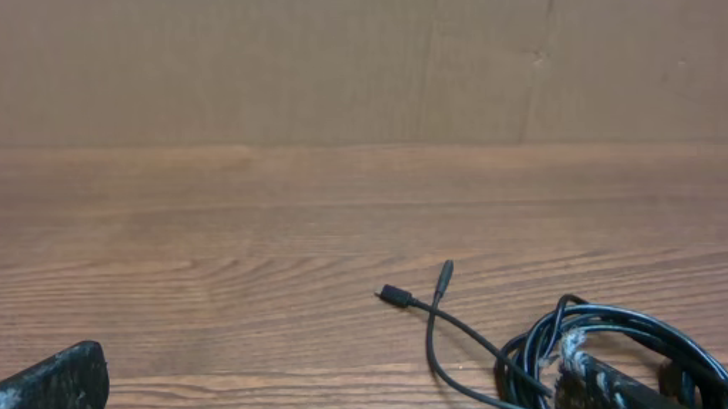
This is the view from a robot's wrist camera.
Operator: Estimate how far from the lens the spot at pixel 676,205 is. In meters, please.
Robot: Approx. 0.510 meters
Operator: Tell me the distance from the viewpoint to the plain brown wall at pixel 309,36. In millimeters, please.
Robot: Approx. 547 millimeters
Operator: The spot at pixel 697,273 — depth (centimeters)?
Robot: Approx. 40.7 centimeters
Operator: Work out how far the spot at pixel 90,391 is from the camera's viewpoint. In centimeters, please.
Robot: Approx. 8.5 centimeters
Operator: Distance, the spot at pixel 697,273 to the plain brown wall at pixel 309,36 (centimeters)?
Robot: Approx. 45.8 centimeters
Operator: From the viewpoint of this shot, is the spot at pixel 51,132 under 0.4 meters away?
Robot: Nope
